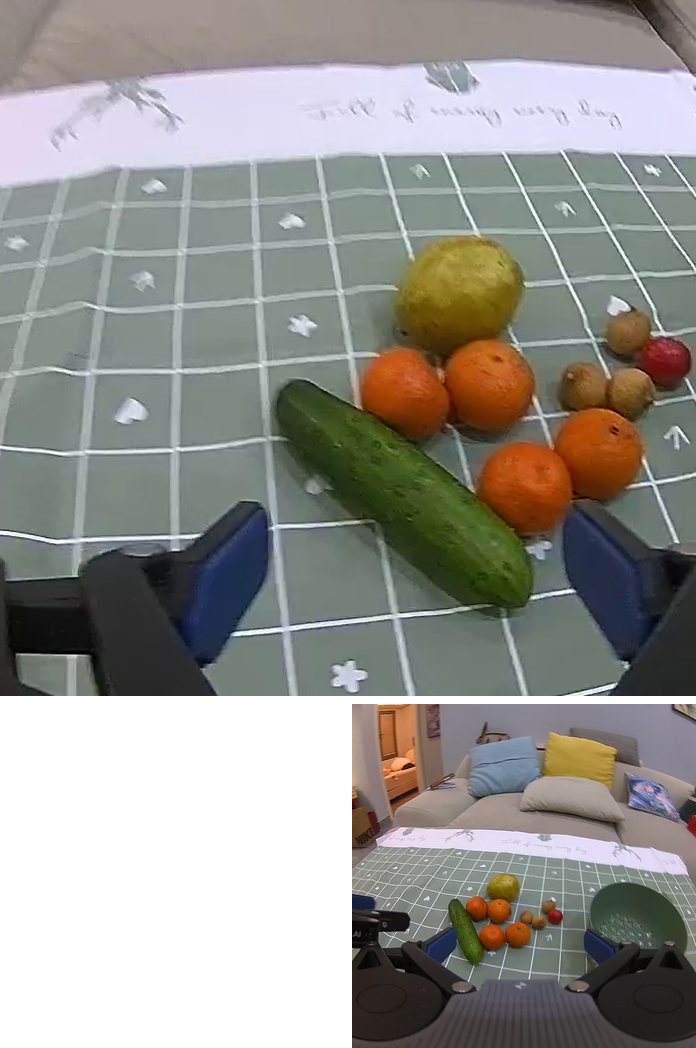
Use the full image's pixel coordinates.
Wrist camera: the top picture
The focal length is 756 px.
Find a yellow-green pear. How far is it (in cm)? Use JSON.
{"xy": [457, 294], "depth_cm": 38.3}
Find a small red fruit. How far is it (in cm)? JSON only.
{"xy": [665, 360], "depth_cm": 40.8}
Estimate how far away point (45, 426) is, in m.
0.360
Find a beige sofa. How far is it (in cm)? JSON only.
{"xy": [184, 7], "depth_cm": 73.0}
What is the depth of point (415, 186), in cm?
53.1
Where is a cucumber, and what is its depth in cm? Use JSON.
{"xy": [401, 492], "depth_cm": 32.1}
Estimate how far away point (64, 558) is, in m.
0.314
